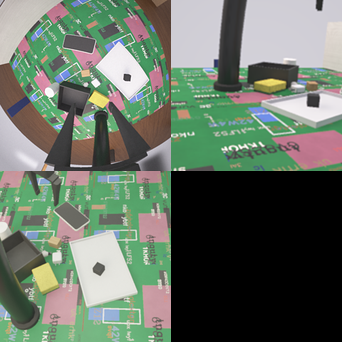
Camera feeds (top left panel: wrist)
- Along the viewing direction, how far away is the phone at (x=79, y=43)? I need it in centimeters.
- 32.6cm.
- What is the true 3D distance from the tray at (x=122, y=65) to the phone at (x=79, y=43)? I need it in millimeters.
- 225mm.
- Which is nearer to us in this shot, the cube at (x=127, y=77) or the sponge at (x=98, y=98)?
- The cube.
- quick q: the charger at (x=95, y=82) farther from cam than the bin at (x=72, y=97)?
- No.
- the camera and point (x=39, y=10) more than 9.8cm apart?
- Yes.
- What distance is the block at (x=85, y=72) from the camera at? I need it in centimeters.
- 35.4cm.
